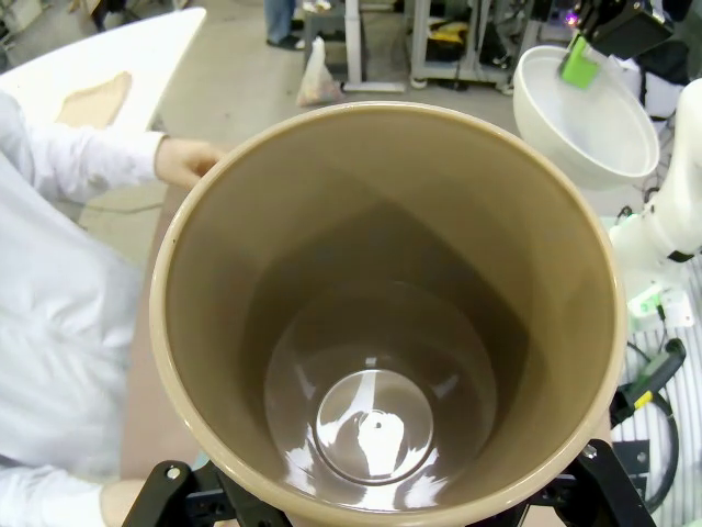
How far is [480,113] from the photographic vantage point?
5.982 ft

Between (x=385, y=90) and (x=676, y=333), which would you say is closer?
(x=676, y=333)

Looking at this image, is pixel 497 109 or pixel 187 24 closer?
pixel 187 24

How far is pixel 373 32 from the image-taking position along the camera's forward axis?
84.65 inches

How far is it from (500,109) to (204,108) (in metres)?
1.58

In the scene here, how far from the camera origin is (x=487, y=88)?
1915 millimetres

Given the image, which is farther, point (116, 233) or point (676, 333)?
point (116, 233)

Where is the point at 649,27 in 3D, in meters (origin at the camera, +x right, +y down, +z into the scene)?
(0.166, -0.146, 0.144)

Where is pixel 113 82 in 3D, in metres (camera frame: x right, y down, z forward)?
(-0.577, -0.479, 0.729)

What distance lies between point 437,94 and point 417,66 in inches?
7.34

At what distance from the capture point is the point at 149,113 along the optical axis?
668 millimetres

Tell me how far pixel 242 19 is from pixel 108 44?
2002mm

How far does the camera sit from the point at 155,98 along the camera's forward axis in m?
0.69

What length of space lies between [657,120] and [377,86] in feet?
5.02

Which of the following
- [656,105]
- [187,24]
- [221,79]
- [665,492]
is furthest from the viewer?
[221,79]

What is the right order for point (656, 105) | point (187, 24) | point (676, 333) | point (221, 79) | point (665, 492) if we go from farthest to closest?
point (221, 79) → point (656, 105) → point (187, 24) → point (676, 333) → point (665, 492)

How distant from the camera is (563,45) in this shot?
2112 mm

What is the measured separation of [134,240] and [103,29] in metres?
2.48

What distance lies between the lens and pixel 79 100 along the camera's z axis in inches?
28.07

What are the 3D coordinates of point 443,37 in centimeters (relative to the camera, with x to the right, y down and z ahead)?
(44.1, -126.4, 172.5)

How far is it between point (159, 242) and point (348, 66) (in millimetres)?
1752

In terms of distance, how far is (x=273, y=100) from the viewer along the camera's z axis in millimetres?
1923

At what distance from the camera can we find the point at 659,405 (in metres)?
0.54
